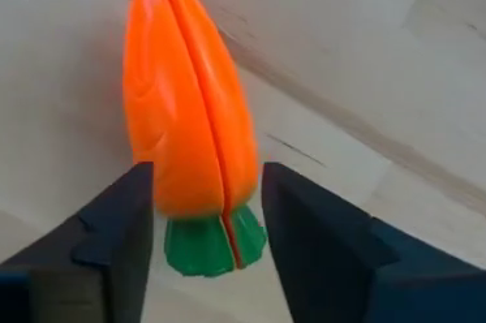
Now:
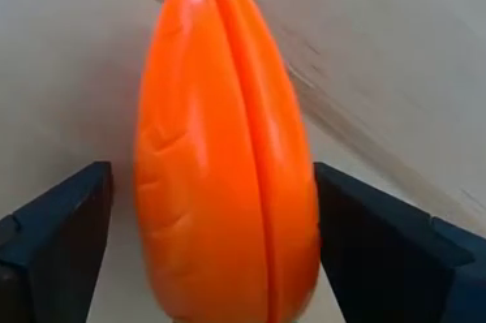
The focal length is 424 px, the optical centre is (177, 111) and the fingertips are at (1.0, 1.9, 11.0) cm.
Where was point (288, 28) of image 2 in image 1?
[223, 6]
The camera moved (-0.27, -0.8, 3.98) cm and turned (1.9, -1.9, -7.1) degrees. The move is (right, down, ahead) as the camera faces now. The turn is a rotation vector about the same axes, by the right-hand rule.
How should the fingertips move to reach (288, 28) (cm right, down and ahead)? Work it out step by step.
Match in image 1: (223, 6)
Lens distortion: small
Without the rotation = (223, 6) rotated by (-1.9, 1.9, 7.1) degrees = (249, 28)
Shift in x = 249 - 288 = -39 px
Pixels from centre = 249 - 177 = 72 px
Depth = (focal length * move right - pixels from centre * move ahead) / shift = (424 * (-0.27) - 72 * 3.98) / (-39) = (-114.48 - 286.56) / (-39) = -401.04 / (-39) = 10.3 cm
Right of the camera = (x - centre x) * depth / focal length = (288 - 177) * 10.3 / 424 = 2.7 cm
Down from the camera = (y - centre y) * depth / focal length = (28 - 111) * 10.3 / 424 = -2.0 cm
Offset = (right, down, depth) - fingertips = (2.7, -2.0, 10.3) - (1.0, 1.9, 11.0) = (1.7, -3.9, -0.7) cm
Between the fingers? no
